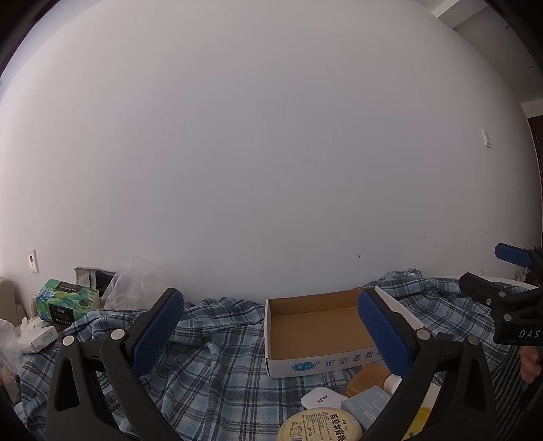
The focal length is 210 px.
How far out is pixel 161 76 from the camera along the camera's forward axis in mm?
450

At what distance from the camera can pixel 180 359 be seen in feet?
0.852

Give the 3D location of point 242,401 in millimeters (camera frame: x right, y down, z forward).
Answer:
(-33, 197, 175)

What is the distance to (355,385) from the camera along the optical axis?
164mm

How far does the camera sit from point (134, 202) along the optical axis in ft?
1.471

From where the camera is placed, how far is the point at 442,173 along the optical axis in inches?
21.38

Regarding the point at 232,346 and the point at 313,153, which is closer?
the point at 232,346

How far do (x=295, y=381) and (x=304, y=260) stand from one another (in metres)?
0.308

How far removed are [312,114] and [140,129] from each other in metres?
0.479

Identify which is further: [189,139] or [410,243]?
[410,243]

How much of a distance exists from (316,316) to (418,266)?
1.298ft

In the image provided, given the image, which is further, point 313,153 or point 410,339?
point 313,153

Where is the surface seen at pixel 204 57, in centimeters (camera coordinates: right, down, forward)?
(-20.6, -53.5, 46.1)

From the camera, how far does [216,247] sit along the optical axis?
469mm

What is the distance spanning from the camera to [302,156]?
492mm

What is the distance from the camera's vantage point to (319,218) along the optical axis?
494mm

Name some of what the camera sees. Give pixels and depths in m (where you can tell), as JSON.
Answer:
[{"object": "small wall plate", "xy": [32, 261]}, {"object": "green tissue pack", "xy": [66, 303]}, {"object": "plain white wall", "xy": [271, 152], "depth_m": 0.485}, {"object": "clear plastic bag", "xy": [132, 285]}, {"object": "white flat case", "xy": [320, 398], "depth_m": 0.160}, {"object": "grey carton", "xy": [366, 404]}]

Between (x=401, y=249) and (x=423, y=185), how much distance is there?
9.04 inches
